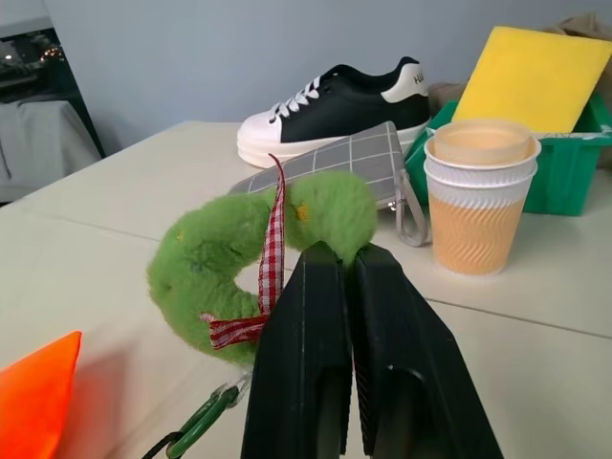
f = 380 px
Query: Let me know the depth of the red checked ribbon seen at (x=273, y=257). No need to be exact.
Result: About 4 inches
Query: In terms of depth, which comes first from the camera: the surface at (x=292, y=195) or the surface at (x=477, y=218)?
Result: The surface at (x=292, y=195)
Query: Report the depth value at the surface at (x=297, y=217). No need to be exact.
Result: About 4 inches
